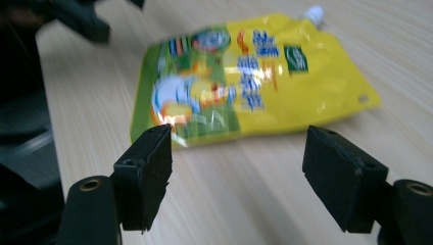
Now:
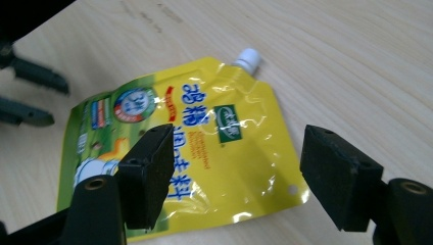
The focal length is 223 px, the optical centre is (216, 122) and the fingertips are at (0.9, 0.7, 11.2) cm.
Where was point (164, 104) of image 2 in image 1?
[237, 43]
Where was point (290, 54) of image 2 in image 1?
[350, 18]
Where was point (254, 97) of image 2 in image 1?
[319, 43]
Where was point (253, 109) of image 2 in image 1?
[319, 51]
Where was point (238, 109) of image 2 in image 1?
[305, 50]
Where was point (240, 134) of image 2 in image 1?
[307, 68]
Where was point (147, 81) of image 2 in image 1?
[220, 27]
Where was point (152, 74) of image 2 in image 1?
[224, 22]
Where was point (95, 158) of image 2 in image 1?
[174, 72]
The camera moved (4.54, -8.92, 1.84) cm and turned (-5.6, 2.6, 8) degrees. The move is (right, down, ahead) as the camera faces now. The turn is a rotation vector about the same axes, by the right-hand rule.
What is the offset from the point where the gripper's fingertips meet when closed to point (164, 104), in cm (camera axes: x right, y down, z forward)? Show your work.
Same point in image 1: (237, 43)
Lens distortion: small
With the camera's turn undone = (237, 43) rotated by (5.6, -2.6, -8) degrees = (214, 16)
Disparity in y = 16 - 104 = -88 px
Pixels from centre = 16 - 122 = -106 px
Depth = (focal length * move down - pixels from centre * move ahead) / disparity = (223 * (-8.92) - (-106) * 1.84) / (-88) = (-1989.16 - (-195.04)) / (-88) = -1794.12 / (-88) = 20.4 cm
Right of the camera = (x - centre x) * depth / focal length = (164 - 216) * 20.4 / 223 = -4.8 cm
Down from the camera = (y - centre y) * depth / focal length = (104 - 122) * 20.4 / 223 = -1.6 cm
Offset = (right, down, depth) - fingertips = (-4.8, -1.6, 20.4) - (0.9, 0.7, 11.2) = (-5.7, -2.3, 9.2) cm
If I closed now, would that point be between the fingertips? no
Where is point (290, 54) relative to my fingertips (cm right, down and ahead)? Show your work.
Same point in image 1: (350, 18)
Lens distortion: small
With the camera's turn undone = (350, 18) rotated by (5.6, -2.6, -8) degrees = (326, -25)
Disparity in y = -25 - 54 = -79 px
Pixels from centre = -25 - 122 = -147 px
Depth = (focal length * move down - pixels from centre * move ahead) / disparity = (223 * (-8.92) - (-147) * 1.84) / (-79) = (-1989.16 - (-270.48)) / (-79) = -1718.68 / (-79) = 21.8 cm
Right of the camera = (x - centre x) * depth / focal length = (290 - 216) * 21.8 / 223 = 7.2 cm
Down from the camera = (y - centre y) * depth / focal length = (54 - 122) * 21.8 / 223 = -6.6 cm
Offset = (right, down, depth) - fingertips = (7.2, -6.6, 21.8) - (0.9, 0.7, 11.2) = (6.3, -7.3, 10.6) cm
If I closed now, would that point be between the fingertips? no
